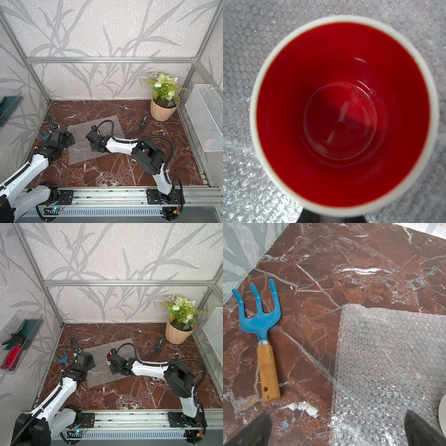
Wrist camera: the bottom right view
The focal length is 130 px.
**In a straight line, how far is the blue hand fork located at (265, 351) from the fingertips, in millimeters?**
158

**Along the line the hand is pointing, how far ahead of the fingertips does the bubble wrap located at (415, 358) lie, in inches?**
5.2

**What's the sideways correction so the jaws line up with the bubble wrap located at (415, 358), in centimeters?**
right: 13.6

